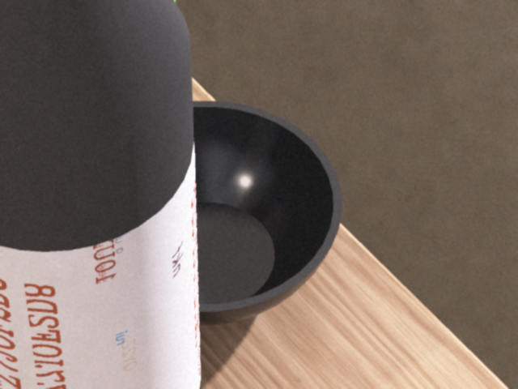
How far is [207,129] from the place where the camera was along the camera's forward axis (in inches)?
29.05

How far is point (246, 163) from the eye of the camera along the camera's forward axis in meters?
0.740

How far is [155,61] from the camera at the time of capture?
1.705 ft

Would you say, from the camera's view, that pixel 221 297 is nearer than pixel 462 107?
Yes

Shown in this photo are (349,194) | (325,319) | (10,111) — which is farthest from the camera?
(349,194)

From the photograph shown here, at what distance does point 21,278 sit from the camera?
55.0 cm

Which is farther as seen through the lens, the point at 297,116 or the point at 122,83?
the point at 297,116

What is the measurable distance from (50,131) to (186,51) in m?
0.046

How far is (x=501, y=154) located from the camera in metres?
1.227

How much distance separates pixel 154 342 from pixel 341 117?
2.610 feet

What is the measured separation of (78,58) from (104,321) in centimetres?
9.3

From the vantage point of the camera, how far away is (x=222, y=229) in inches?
28.90

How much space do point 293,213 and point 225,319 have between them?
0.062 m

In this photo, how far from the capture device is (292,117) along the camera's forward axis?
1434 millimetres

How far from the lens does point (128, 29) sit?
51.0 centimetres

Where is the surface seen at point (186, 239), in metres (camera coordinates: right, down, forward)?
(-0.020, 0.012, 0.576)

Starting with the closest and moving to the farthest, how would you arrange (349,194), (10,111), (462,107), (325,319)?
(10,111) → (325,319) → (462,107) → (349,194)

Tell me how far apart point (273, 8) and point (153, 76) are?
2.839 feet

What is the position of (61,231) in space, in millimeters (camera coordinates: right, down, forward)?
(-51, 10, 535)

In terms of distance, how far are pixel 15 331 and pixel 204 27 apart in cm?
92.6

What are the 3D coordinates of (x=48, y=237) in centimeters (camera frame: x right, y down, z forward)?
(-5.5, 1.1, 53.6)

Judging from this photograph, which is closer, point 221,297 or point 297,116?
point 221,297

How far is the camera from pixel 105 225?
1.765 ft
